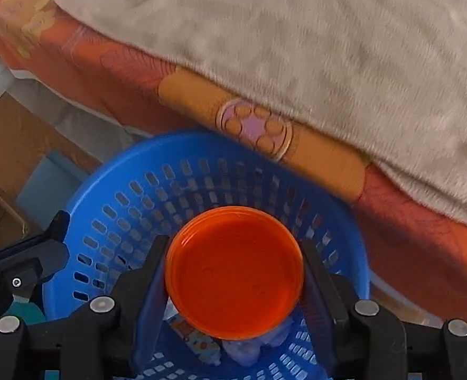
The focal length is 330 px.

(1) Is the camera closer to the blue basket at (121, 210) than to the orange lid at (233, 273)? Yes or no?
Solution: No.
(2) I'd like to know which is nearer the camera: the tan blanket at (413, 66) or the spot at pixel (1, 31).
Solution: tan blanket at (413, 66)
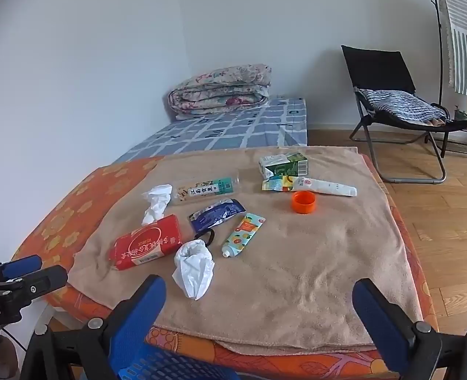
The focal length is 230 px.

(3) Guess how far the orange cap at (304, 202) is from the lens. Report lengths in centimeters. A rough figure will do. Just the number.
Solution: 43
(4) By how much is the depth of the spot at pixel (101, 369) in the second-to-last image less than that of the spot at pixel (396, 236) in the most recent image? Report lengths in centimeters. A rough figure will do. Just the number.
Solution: 24
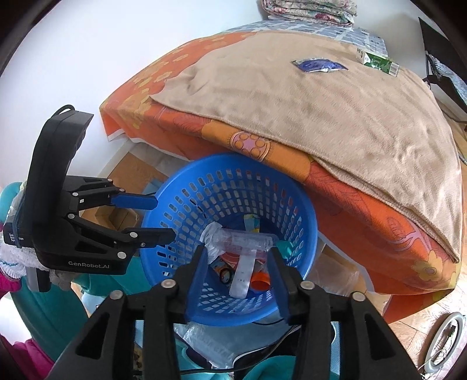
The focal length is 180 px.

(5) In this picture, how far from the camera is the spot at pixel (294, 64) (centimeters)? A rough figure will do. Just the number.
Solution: 26
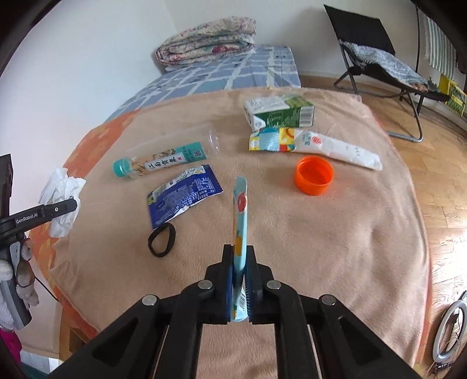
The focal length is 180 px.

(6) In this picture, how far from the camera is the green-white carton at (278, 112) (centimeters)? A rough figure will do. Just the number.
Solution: 24
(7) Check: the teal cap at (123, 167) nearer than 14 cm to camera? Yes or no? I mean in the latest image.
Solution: No.
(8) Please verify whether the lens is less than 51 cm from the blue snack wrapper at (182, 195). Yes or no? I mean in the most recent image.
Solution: Yes.
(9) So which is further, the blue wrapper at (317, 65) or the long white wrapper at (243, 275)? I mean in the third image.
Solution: long white wrapper
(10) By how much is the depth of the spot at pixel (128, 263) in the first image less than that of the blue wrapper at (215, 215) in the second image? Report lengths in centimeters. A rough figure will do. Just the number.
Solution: 6
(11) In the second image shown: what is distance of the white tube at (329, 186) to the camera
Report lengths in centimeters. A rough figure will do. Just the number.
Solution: 44
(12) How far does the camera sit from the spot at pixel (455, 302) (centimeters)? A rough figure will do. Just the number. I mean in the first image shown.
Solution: 24
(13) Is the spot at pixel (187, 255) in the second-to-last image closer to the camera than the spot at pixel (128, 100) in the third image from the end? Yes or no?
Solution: Yes.
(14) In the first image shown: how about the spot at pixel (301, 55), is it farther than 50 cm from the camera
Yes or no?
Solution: No.
